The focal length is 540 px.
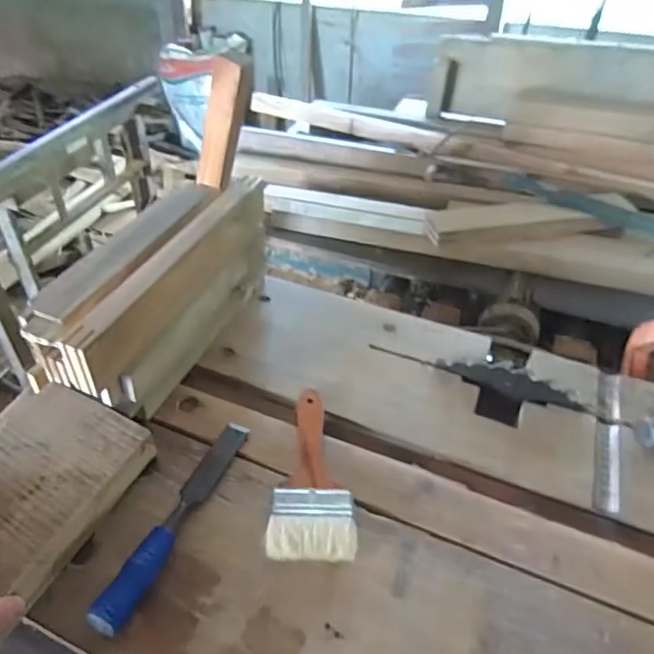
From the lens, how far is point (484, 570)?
1.542ft

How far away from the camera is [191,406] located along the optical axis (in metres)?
0.579

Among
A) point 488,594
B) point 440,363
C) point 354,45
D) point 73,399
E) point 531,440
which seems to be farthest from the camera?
point 354,45

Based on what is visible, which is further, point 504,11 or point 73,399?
point 504,11

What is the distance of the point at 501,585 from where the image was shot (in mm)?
462

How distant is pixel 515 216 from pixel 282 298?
421 mm

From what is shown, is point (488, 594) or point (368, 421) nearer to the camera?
point (488, 594)

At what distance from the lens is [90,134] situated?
142.5 cm

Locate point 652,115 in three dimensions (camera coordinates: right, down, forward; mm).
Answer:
(611, -401, 1098)

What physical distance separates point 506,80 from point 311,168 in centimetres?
44.8

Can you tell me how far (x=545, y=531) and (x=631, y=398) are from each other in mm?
210

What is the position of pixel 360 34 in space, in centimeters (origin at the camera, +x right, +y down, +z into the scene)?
(13.2, -121.4, 227.1)

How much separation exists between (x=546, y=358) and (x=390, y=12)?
2011 mm

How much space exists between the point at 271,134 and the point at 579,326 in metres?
0.717

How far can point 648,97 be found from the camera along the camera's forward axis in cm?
110.5

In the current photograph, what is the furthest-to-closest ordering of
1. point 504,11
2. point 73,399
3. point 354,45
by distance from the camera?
point 354,45
point 504,11
point 73,399

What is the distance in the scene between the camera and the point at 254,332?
2.208ft

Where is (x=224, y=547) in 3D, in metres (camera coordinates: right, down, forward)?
(-0.090, 0.192, 0.463)

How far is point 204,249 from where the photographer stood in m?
0.576

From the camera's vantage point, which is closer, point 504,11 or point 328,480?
point 328,480

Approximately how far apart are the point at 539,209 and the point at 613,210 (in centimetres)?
13.3

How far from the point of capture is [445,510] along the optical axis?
508 mm

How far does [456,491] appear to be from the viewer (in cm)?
52.1
